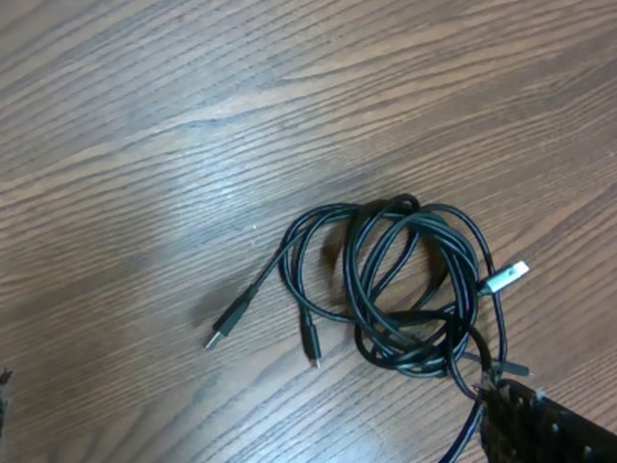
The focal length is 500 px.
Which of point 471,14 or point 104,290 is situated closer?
point 104,290

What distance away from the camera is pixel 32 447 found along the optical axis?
28.9 cm

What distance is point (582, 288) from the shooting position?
40.7 centimetres

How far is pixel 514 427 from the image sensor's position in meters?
0.091

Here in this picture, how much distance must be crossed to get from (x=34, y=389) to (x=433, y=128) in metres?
0.318

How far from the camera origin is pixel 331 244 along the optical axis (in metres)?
0.344

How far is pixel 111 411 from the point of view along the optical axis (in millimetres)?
303

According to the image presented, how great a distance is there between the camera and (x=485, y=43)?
37.4 cm

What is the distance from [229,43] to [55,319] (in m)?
0.208

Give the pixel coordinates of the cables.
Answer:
(360,284)

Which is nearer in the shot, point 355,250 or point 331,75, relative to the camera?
point 355,250

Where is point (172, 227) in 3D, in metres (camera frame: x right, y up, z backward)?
(-0.087, 0.002, -0.310)

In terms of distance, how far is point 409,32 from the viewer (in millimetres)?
356

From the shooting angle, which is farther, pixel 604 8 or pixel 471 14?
pixel 604 8

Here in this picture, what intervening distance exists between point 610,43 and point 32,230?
0.442 meters

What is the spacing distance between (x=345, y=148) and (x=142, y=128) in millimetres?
136

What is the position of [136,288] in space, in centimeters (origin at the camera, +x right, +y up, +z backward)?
(-11.0, -3.6, -30.5)

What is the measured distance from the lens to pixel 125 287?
0.993ft
